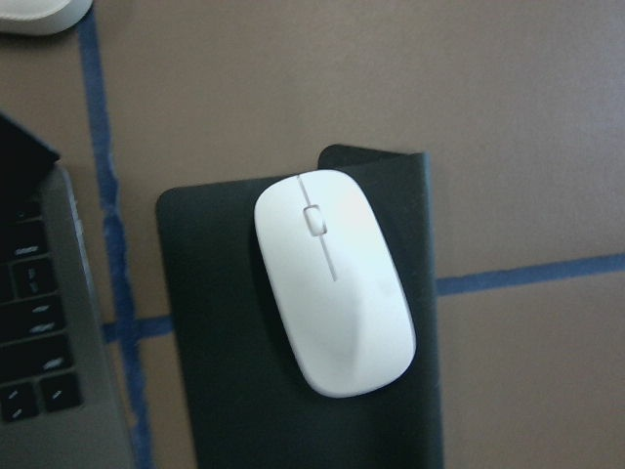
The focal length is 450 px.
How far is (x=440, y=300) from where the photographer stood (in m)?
0.240

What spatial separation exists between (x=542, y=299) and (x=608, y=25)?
0.556 ft

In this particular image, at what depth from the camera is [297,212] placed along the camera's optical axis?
8.60 inches

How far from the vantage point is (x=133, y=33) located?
23.5 centimetres

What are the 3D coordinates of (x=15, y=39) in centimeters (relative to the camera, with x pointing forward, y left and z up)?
(22.8, 15.1, 10.0)

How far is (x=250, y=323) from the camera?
225mm

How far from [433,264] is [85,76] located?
0.203 metres

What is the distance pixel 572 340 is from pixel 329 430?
14.1 centimetres

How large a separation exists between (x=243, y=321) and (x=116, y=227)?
0.078 meters

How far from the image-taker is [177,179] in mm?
231

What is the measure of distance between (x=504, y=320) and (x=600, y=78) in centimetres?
15.4

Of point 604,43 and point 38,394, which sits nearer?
point 38,394

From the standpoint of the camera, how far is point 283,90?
0.242 meters

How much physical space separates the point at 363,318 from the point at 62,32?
20.9 centimetres

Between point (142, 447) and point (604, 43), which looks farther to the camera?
point (604, 43)

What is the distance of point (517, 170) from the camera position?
0.253 metres

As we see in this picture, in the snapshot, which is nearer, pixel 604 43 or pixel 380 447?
pixel 380 447

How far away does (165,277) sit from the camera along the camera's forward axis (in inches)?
8.83

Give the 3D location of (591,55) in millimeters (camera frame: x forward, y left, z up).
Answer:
(265, -163, 107)

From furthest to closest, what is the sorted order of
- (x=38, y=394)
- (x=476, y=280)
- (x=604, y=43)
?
(x=604, y=43) > (x=476, y=280) > (x=38, y=394)

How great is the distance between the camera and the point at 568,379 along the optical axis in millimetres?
245

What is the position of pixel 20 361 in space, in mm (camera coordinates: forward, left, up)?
(208, 134, -57)

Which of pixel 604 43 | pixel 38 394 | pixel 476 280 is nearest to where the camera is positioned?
pixel 38 394
